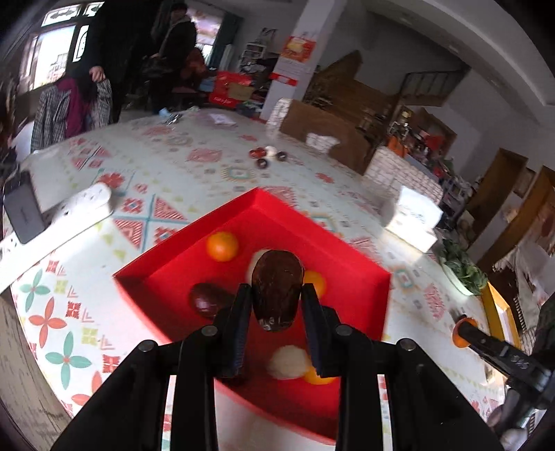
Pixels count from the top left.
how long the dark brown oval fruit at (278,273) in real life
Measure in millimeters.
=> It measures roughly 45 millimeters.
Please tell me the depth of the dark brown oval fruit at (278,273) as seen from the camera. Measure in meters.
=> 0.11 meters from the camera.
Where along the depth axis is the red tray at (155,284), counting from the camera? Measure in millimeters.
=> 178 millimeters.
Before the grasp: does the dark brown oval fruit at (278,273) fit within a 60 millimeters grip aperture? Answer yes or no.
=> yes
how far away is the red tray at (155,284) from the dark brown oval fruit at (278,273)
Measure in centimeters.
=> Close to 14 centimeters.
